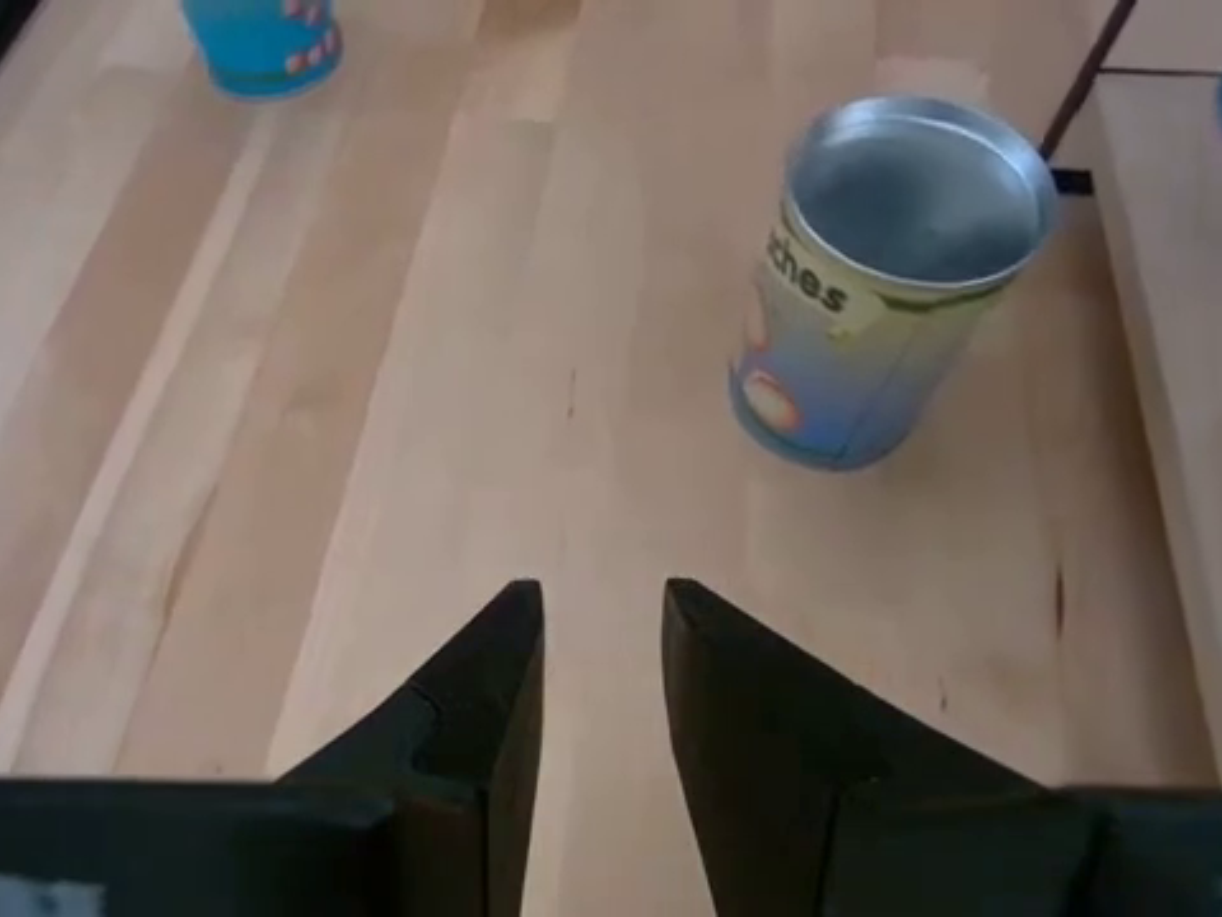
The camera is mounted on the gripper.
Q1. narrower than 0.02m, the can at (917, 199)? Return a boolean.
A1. False

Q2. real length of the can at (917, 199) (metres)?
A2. 0.11m.

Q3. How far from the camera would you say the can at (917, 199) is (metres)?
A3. 0.21m.

